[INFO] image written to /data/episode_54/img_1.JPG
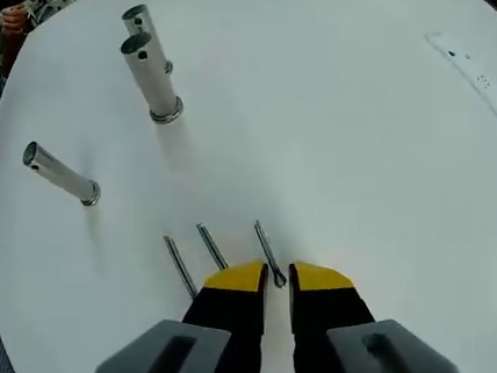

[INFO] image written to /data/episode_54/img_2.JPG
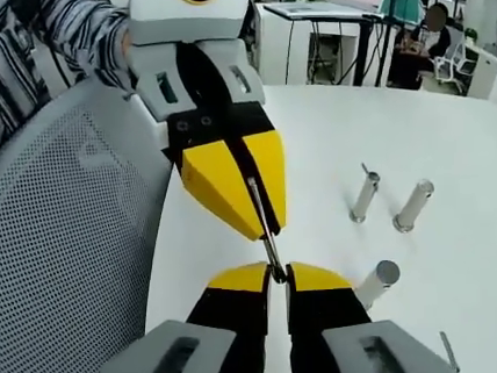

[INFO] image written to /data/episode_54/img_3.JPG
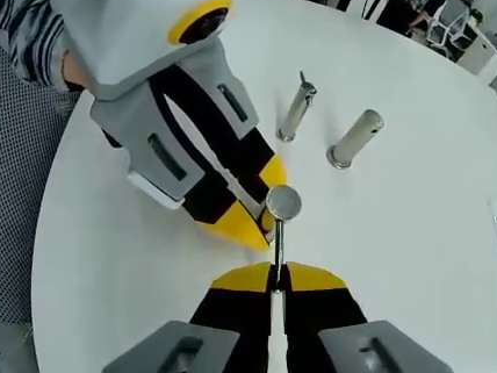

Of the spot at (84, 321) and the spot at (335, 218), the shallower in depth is the spot at (84, 321).
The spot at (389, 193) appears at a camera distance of 22.9 cm.
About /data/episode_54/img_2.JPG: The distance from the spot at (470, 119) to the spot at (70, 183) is 77.8 cm.
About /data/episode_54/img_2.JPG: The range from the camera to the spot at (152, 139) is 32.4 cm.
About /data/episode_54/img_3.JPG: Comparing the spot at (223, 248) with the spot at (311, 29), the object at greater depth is the spot at (311, 29).
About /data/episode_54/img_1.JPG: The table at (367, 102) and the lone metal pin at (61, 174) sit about 21.5 cm from each other.
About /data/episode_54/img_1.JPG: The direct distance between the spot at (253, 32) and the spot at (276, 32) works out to 2.3 cm.
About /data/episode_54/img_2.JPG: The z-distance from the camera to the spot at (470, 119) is 41.2 cm.
